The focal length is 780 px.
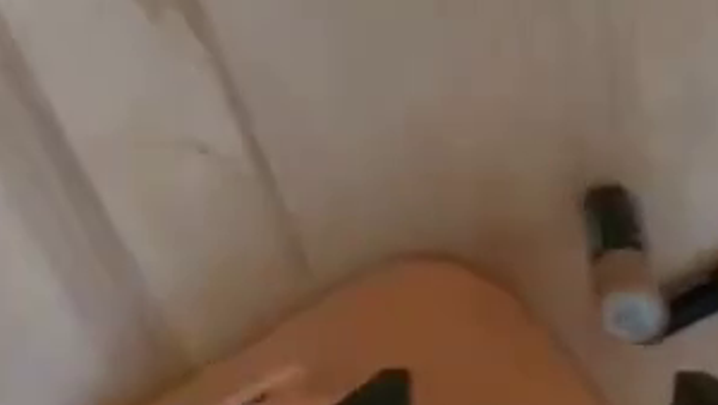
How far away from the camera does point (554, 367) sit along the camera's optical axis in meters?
0.191

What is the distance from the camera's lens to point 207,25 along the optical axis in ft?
0.585

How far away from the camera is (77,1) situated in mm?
181

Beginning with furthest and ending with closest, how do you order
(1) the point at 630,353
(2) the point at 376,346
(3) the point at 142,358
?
1. (3) the point at 142,358
2. (1) the point at 630,353
3. (2) the point at 376,346

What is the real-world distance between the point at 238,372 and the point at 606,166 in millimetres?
109

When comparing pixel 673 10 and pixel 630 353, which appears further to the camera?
pixel 630 353

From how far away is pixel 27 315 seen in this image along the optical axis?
0.229 meters

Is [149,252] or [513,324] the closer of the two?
[513,324]

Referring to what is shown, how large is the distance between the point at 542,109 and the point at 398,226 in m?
0.045

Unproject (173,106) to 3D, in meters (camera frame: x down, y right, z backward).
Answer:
(-0.022, -0.042, -0.189)

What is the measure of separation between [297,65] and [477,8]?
4.2 centimetres

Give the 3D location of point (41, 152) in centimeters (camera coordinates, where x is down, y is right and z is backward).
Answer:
(-1.1, -7.5, -20.0)

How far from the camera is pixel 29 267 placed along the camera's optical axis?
22.1cm

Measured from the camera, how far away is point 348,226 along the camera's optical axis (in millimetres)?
194

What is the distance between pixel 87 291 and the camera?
8.75 inches

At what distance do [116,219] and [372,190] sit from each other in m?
0.068

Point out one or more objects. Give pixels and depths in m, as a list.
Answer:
- wooden tabletop (422, 22): 0.170 m

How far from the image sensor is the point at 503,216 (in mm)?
187
